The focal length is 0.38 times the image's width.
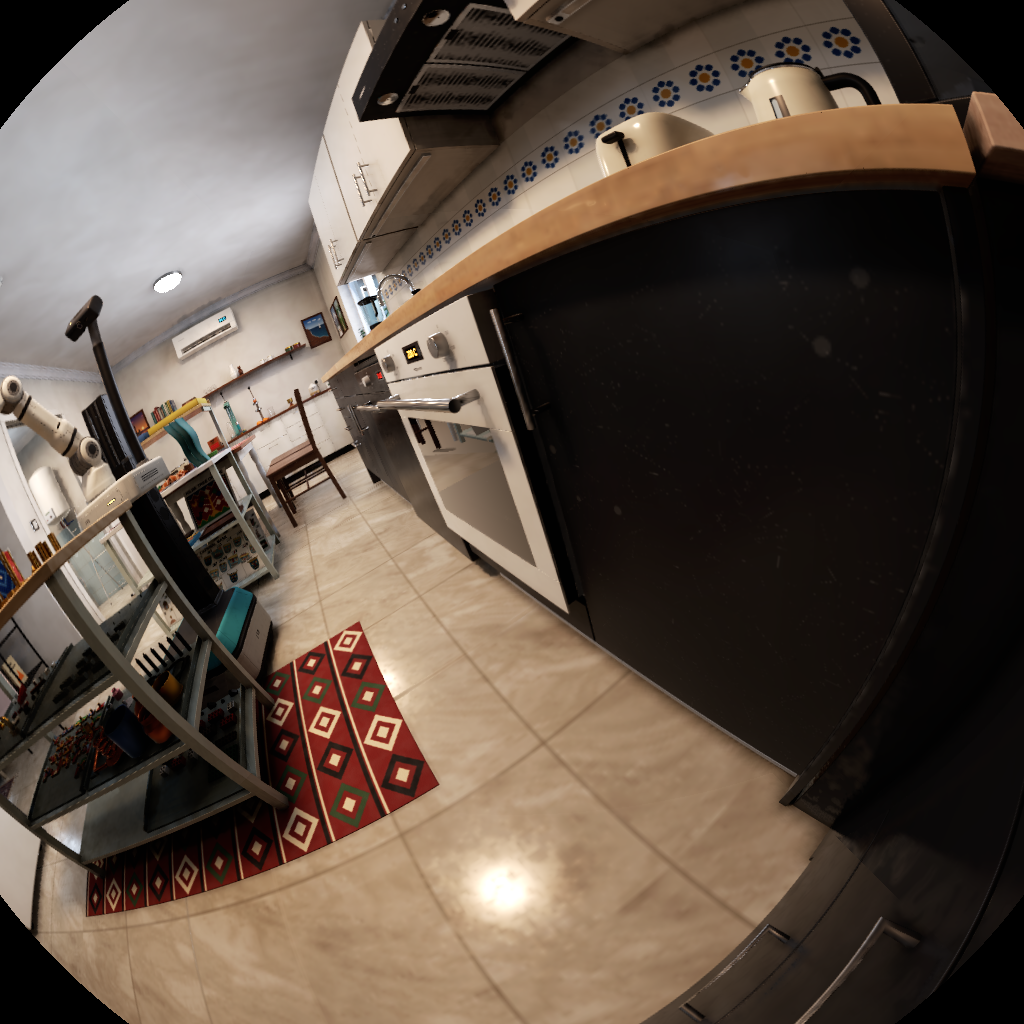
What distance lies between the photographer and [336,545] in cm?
206.5

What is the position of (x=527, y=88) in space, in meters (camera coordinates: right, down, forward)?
(0.046, -1.264, 0.645)

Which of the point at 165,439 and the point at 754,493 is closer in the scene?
the point at 754,493

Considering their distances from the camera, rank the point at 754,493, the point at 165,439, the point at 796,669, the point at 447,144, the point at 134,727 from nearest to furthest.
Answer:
the point at 754,493 < the point at 796,669 < the point at 134,727 < the point at 447,144 < the point at 165,439

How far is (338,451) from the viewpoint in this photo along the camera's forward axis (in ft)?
14.218

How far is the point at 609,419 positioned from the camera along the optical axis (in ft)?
1.419

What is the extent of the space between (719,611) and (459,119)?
59.09 inches

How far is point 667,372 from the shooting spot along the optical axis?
0.329 metres

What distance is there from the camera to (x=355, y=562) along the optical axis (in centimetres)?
180.9

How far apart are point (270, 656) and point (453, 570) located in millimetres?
881

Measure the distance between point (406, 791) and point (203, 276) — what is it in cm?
441.7

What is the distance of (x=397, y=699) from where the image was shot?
38.97 inches

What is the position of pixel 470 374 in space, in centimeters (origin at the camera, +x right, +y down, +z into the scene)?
(-6.4, -21.2, 56.7)

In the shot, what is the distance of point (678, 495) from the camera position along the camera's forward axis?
0.399 m

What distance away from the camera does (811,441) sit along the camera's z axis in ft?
0.776

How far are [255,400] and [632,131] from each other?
4.684 m

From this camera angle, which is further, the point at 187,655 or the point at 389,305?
the point at 389,305

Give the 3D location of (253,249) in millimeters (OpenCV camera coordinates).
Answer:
(-2528, -2567, 2545)

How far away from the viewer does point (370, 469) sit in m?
2.591

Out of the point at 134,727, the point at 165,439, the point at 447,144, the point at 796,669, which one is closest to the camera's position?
the point at 796,669

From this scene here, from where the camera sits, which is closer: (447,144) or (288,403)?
(447,144)

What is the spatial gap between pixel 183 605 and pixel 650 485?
1244 mm

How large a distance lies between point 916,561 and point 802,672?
8.36 inches
